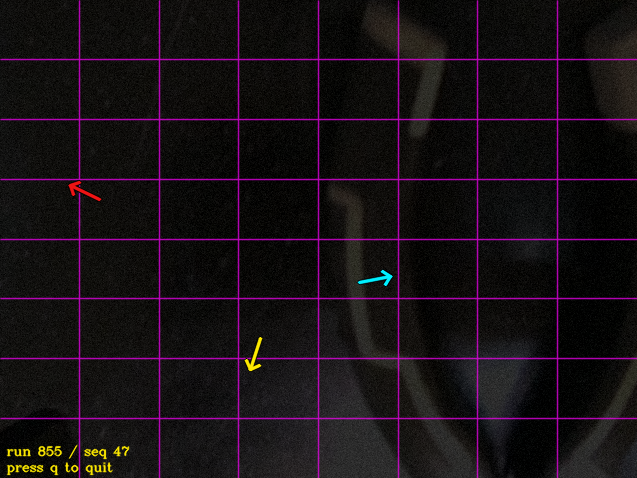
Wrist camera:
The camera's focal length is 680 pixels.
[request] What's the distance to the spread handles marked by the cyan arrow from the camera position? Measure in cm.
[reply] 9.9 cm.
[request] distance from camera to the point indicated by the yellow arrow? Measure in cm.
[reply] 12.3 cm.
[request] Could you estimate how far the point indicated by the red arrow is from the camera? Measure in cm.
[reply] 11.3 cm.
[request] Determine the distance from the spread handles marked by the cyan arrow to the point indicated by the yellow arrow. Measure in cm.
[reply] 3.7 cm.
